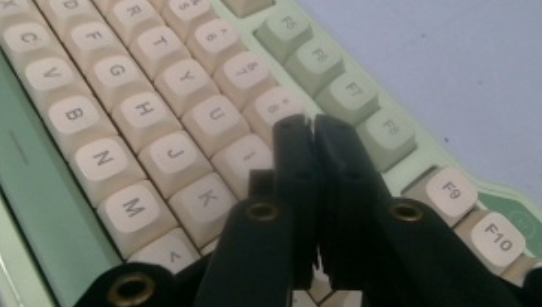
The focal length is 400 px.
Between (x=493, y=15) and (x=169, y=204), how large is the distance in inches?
9.48

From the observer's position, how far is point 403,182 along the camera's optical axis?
0.449 ft

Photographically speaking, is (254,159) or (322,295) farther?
(254,159)

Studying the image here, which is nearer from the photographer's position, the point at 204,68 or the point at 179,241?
the point at 179,241

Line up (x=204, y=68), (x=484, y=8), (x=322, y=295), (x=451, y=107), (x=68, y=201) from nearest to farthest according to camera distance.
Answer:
(x=322, y=295) → (x=68, y=201) → (x=204, y=68) → (x=451, y=107) → (x=484, y=8)

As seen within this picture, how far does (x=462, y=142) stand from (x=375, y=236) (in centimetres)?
14.3

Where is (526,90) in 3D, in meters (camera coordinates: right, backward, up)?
(0.143, -0.220, 0.035)

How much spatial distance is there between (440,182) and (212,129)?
0.250 feet

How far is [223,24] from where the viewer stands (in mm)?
151

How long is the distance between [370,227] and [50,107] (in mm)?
106

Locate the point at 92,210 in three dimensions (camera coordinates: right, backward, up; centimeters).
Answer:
(-5.3, -11.9, -1.7)

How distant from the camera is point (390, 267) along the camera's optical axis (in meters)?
0.066

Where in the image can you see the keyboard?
[116,83]

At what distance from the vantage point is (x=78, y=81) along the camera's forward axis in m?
0.135

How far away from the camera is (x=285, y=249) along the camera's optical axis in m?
0.064

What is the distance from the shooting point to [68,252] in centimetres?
10.7

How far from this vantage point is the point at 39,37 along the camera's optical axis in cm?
13.9

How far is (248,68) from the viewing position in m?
0.143
